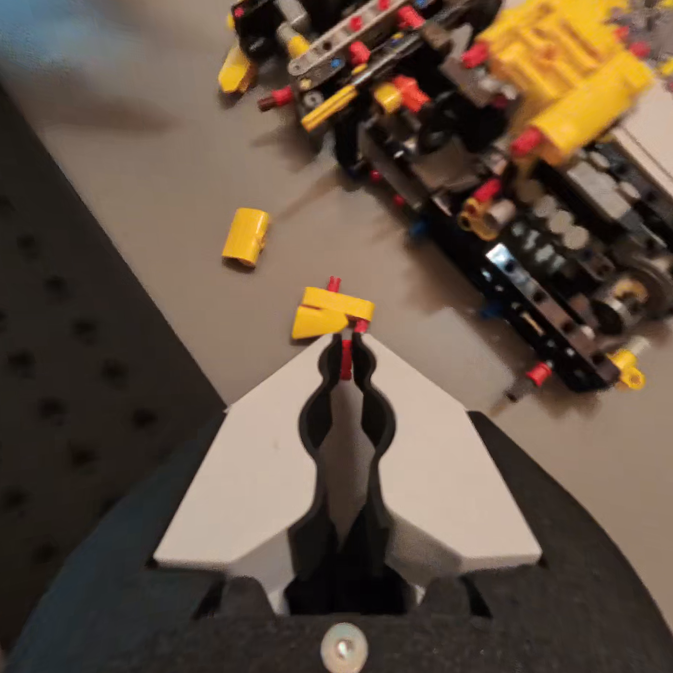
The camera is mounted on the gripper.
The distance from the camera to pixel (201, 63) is 21.3 centimeters.
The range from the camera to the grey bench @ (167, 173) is 19.7 centimeters.
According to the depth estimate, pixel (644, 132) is 19.7 centimeters from the camera.
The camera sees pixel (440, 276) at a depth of 18.2 centimeters.
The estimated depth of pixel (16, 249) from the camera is 16.3 centimeters.
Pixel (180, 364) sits 16.1 centimeters from the camera.
